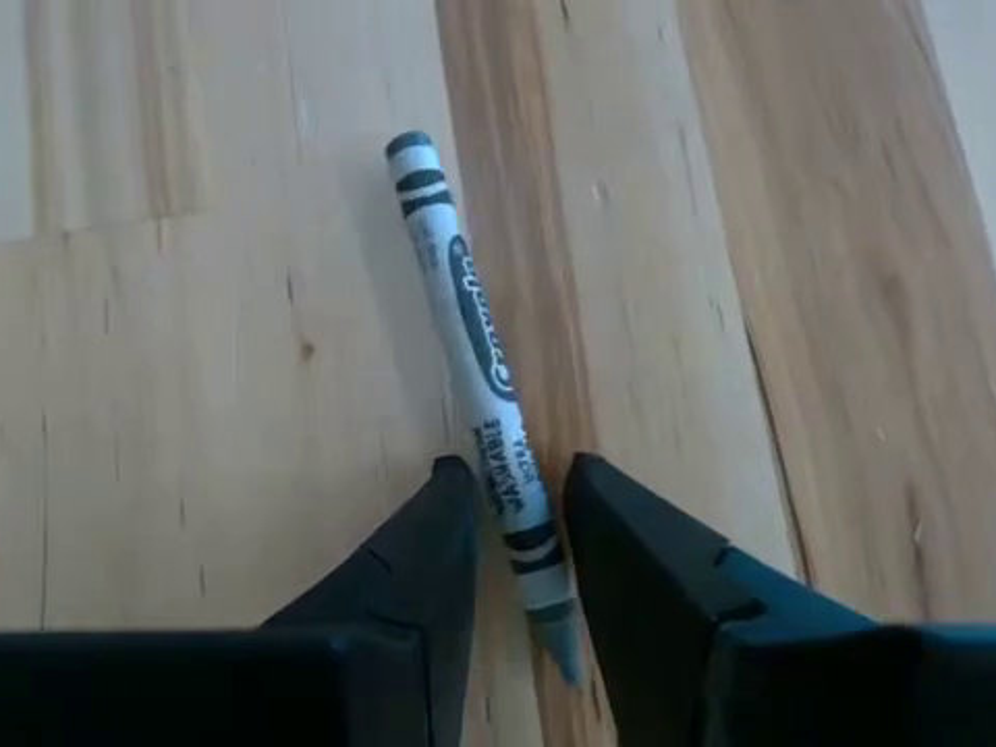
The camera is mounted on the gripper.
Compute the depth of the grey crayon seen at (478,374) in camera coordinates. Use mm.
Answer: 106 millimetres
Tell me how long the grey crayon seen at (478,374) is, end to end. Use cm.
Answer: 9.2 centimetres
